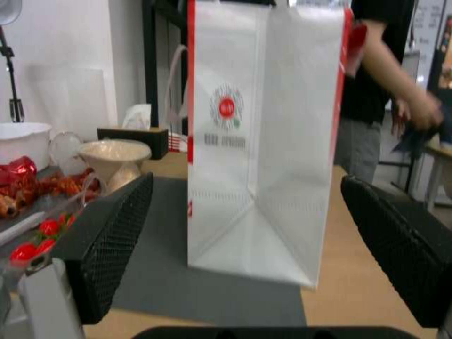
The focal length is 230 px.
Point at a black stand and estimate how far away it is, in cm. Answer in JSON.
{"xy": [16, 109], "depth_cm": 77.4}
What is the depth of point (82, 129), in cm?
89.0
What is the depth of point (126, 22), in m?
0.897
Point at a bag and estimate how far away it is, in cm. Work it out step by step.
Position in the image: (266, 88)
Edge pixels: (188, 138), (334, 148)
Size in pixels = sqrt((334 - 188)^2 + (148 - 138)^2) = 146 px
Actual size ≈ 18.3 cm
Depth = focal length * actual size / size in pixels = 230 * 18.3 / 146 = 28.8 cm
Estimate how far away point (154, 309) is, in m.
0.284
